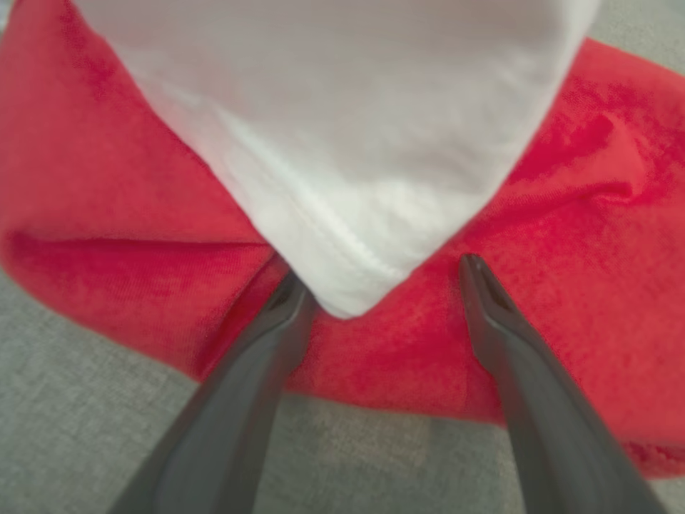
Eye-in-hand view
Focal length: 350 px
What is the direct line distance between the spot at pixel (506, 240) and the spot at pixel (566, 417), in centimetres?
about 5.5cm
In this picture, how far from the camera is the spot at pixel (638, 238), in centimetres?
about 9.0cm
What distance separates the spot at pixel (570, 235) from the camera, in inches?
about 3.8in
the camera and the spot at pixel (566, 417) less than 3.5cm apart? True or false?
false
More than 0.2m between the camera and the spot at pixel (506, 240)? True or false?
false
